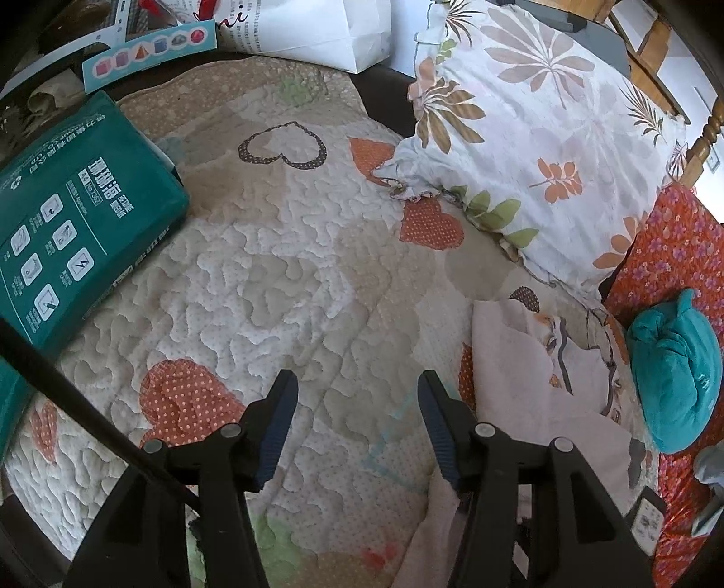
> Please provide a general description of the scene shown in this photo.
The photo shows a bed or similar padded surface covered with a light quilted cloth, viewed from above a dark two-fingered gripper. A pillow, a pale garment, a bundled cloth item and some packaging lie on or around it. Red patterned fabric and turned wooden parts are visible toward the right.
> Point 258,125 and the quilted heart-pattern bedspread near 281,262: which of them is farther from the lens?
Point 258,125
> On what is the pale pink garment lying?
The pale pink garment is lying on the quilted bedspread.
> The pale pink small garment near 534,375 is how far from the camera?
23.3 cm
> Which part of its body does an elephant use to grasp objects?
Its trunk.
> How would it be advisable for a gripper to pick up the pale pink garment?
Gently pinch a raised fold and lift slowly.
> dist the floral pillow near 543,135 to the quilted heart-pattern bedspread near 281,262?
35.4 cm
